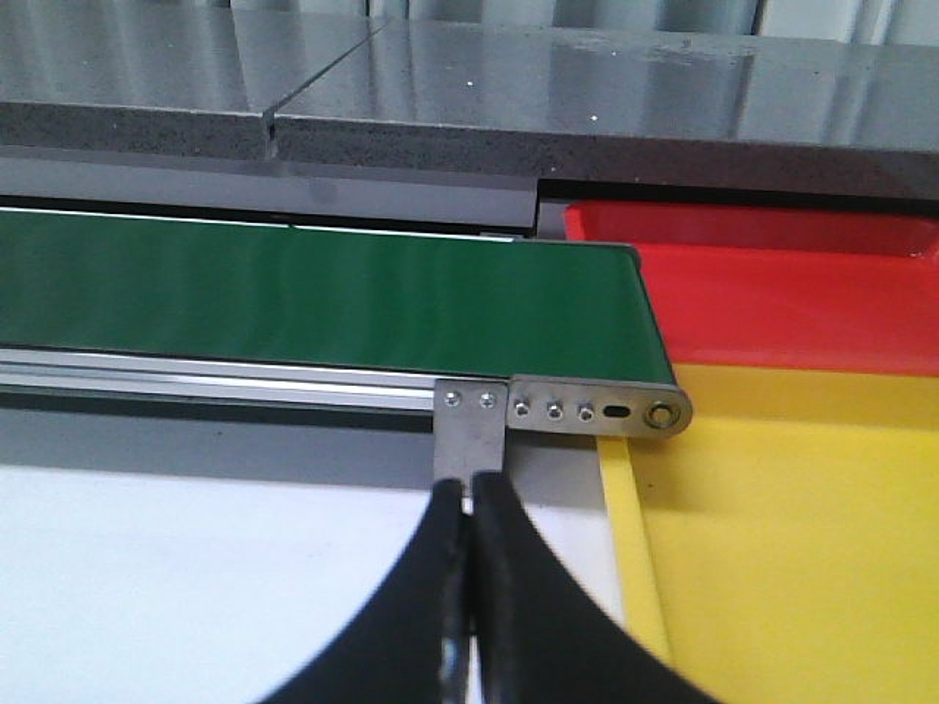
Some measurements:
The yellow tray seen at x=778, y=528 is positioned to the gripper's right.
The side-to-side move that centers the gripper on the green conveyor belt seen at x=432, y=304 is 0.02m left.
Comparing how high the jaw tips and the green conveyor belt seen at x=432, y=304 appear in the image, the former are lower.
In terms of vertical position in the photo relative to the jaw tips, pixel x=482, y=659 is further down.
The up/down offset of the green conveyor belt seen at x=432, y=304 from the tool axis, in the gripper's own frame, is 0.05m down.
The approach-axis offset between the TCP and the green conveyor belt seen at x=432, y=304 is 0.26m.
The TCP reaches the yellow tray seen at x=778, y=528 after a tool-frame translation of 0.14m right, 0.13m down and 0.19m forward.
